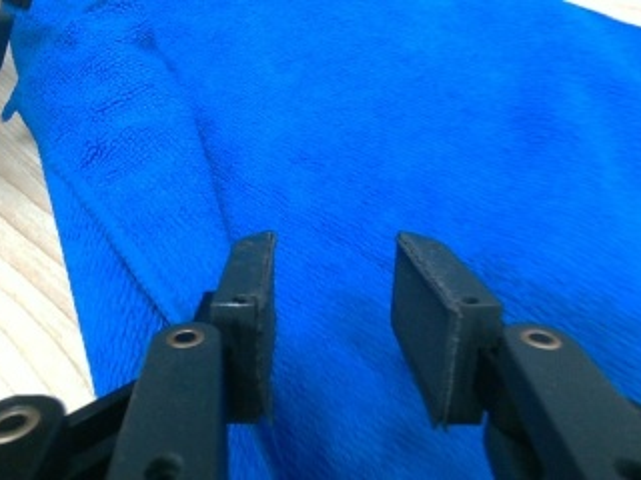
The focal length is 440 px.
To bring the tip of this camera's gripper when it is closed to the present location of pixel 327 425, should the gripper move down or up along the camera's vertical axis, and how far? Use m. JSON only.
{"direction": "down", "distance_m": 0.039}

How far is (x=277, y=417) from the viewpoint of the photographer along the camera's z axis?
99mm

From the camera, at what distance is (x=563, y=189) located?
0.487 ft

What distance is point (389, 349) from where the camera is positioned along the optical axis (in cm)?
12.5

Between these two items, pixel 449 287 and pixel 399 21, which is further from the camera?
pixel 399 21

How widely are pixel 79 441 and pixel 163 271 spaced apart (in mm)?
59

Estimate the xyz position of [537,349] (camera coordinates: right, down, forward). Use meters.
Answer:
(0.032, 0.016, 0.066)

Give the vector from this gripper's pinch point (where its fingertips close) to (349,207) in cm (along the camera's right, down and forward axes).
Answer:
(0.7, -1.8, 3.8)

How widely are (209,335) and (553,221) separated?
11.5 centimetres

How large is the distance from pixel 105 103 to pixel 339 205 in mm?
97

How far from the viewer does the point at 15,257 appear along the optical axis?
0.149m

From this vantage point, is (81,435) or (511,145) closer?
(81,435)

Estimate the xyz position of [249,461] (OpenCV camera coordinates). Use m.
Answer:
(-0.015, 0.047, 0.091)

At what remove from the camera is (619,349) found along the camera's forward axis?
12.7cm

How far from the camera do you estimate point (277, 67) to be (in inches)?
7.12

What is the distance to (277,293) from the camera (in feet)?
0.430

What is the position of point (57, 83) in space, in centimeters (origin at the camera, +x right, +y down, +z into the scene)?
(-10.2, -6.1, 16.2)

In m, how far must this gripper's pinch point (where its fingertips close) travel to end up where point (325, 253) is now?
0.031

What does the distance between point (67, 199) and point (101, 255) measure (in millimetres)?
31

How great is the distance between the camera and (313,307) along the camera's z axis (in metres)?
0.135

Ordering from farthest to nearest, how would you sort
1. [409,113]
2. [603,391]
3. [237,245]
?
1. [409,113]
2. [237,245]
3. [603,391]

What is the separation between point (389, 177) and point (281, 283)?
5.6 cm

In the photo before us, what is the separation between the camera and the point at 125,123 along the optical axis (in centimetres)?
15.7

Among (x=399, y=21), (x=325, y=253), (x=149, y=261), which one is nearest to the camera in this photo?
(x=149, y=261)

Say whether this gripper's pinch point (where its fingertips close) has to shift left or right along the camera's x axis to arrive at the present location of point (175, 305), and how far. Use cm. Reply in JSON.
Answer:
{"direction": "left", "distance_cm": 3.9}

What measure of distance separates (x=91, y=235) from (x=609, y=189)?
6.56 inches
